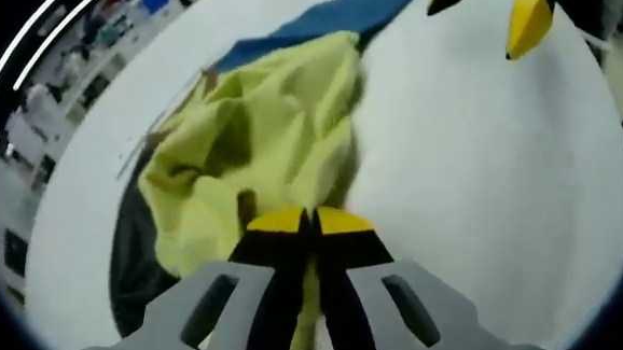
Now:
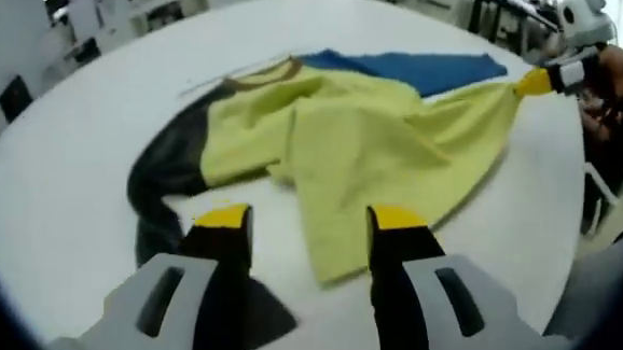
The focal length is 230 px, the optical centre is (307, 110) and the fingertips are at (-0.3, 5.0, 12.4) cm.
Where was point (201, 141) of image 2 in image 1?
[149, 226]
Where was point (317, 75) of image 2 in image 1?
[232, 76]
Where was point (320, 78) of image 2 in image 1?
[236, 77]
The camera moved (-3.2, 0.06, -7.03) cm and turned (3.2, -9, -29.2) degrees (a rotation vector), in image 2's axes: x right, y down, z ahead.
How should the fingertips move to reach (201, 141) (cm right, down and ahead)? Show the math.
In image 1: (149, 226)
Lens distortion: too large to triangulate
Depth ≈ 24.5 cm
Right of the camera ≈ -12.4 cm
Down from the camera ≈ 3.7 cm
Offset = (right, down, depth) − fingertips = (-12.4, 3.7, 24.5) − (-0.3, 5.0, 12.4) = (-12.1, -1.3, 12.1) cm
Would the fingertips close on that exact spot? no
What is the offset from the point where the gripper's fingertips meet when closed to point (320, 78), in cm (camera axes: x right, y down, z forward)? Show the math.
In image 1: (236, 77)
Lens distortion: too large to triangulate
Depth ≈ 30.1 cm
Right of the camera = (x − centre x) × depth / focal length = (320 − 307) × 30.1 / 230 = 1.7 cm
Down from the camera = (y − centre y) × depth / focal length = (78 − 110) × 30.1 / 230 = -4.2 cm
Offset = (right, down, depth) − fingertips = (1.7, -4.2, 30.1) − (-0.3, 5.0, 12.4) = (2.0, -9.2, 17.7) cm
Would the fingertips close on that exact spot? no
